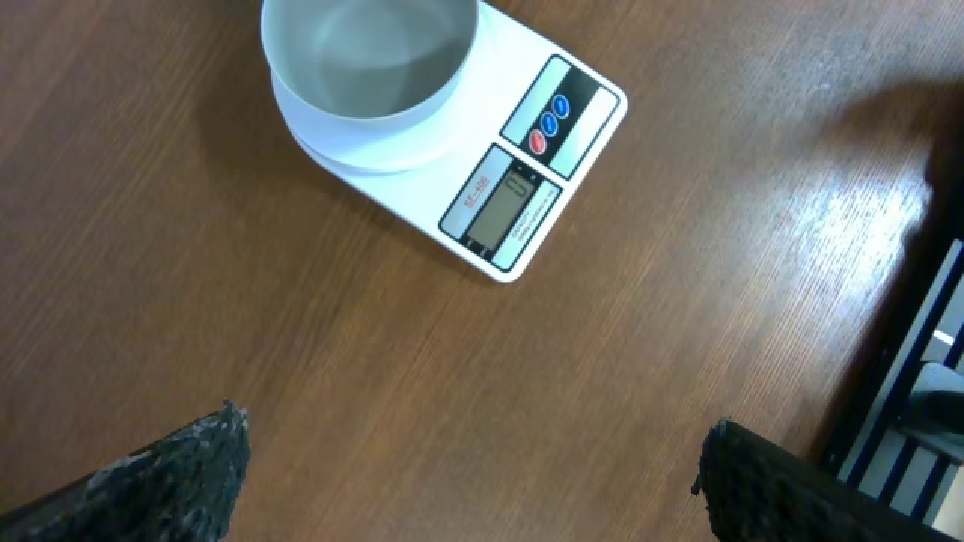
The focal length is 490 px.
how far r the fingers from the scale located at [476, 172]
About 243 mm.
